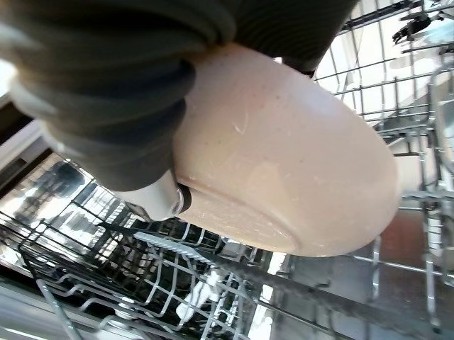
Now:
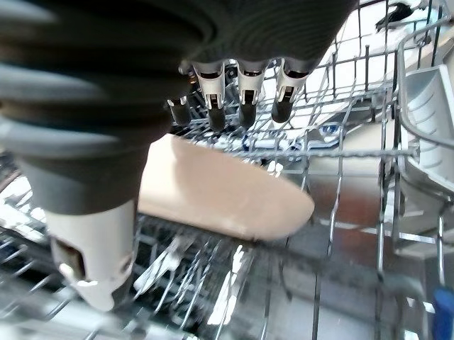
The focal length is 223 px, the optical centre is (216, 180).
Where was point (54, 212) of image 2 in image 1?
moved
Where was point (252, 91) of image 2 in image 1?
moved
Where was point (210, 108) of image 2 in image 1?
moved
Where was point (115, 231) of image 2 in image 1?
moved
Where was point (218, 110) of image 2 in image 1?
moved
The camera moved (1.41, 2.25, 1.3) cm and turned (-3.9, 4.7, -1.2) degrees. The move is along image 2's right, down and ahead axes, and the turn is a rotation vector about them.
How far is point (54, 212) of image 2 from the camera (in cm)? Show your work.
Match in image 1: it moved, so can't triangulate
Estimated depth ≈ 6.4 cm
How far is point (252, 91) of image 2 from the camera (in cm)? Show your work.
Match in image 1: it moved, so can't triangulate
Estimated depth ≈ 14.3 cm
